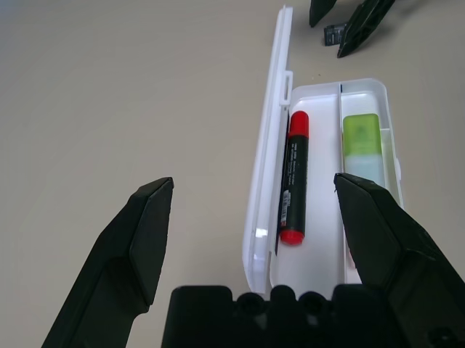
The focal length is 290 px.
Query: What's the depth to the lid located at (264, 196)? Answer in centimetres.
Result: Approx. 13.6 centimetres.
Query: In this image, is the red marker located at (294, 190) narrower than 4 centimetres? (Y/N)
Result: Y.
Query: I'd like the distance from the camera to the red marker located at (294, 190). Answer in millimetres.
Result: Approx. 218 millimetres.
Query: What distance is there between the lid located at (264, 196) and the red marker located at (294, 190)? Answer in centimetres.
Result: Approx. 8.9 centimetres.
